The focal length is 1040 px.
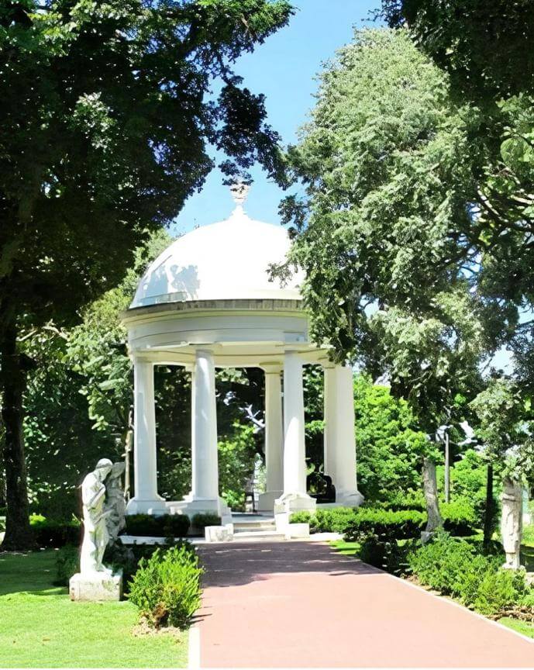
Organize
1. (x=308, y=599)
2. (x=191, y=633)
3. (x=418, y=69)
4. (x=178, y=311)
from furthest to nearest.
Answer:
(x=178, y=311) > (x=418, y=69) > (x=308, y=599) > (x=191, y=633)

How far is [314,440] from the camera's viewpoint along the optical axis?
5231cm

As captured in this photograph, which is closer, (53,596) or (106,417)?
(53,596)

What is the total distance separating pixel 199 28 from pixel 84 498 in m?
10.7

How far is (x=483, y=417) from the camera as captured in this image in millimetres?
20969

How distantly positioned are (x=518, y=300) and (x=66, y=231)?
484 inches

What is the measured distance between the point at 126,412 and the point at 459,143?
108 ft

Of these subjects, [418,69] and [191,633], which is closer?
[191,633]

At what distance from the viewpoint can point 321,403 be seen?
51.8 meters

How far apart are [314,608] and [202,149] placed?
1213cm

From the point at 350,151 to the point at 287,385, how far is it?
1739 cm

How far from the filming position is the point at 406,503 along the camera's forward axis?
39031 mm

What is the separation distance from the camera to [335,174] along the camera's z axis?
22422 millimetres

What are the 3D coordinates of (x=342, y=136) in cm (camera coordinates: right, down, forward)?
(162, -429, 2236)

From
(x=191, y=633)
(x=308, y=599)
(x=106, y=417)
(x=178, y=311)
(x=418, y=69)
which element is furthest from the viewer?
(x=106, y=417)

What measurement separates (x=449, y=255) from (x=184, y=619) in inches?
365

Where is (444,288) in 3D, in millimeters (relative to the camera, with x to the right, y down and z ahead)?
(3637, -961, 21219)

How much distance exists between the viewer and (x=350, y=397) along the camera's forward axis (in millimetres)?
40375

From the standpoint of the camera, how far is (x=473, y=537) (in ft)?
105

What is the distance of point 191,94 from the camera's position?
79.8 ft

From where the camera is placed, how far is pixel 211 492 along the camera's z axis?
36562mm

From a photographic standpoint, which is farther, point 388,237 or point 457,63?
point 388,237

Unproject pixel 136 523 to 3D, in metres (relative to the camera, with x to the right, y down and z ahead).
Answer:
(-4.39, 6.33, 34.72)
